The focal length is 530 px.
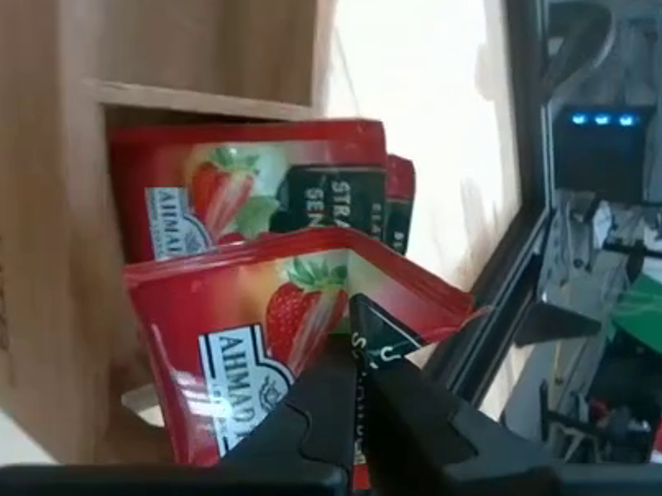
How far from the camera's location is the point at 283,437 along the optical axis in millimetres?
64

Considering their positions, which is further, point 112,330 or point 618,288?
point 618,288

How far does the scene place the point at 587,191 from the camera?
335.5 cm

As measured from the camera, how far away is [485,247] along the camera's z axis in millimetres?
412

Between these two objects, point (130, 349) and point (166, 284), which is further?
point (130, 349)

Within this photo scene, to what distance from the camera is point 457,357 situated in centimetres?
36.5

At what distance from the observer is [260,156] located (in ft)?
0.423

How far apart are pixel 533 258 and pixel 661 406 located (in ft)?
13.586

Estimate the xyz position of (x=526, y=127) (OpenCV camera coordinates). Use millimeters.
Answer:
(147, -91, 412)

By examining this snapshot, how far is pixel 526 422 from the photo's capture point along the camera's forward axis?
13.082ft

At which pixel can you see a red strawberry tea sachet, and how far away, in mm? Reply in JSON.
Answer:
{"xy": [268, 334], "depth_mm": 100}

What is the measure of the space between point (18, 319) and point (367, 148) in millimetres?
93

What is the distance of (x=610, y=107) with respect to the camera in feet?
10.160

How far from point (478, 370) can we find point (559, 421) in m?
4.499

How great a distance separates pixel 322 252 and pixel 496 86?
1.028 ft

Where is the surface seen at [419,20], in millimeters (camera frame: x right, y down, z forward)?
(45, -117, 279)

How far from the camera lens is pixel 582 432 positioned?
4.305m

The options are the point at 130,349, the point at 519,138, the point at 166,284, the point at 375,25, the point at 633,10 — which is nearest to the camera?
the point at 166,284
